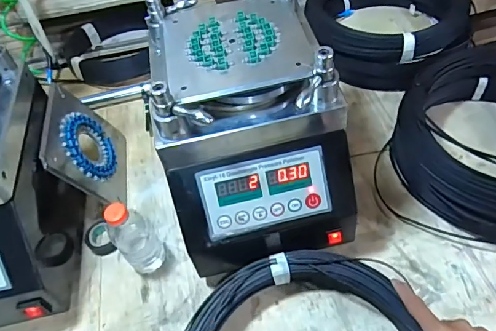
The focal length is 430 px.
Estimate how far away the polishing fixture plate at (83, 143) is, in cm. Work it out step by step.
Edges: (51, 83), (126, 204)
Physical size ~ 22.8 cm
Apparent size = sqrt((126 - 51)**2 + (204 - 83)**2) = 142 px
Depth = focal length * physical size / apparent size = 430 * 22.8 / 142 = 69.0 cm
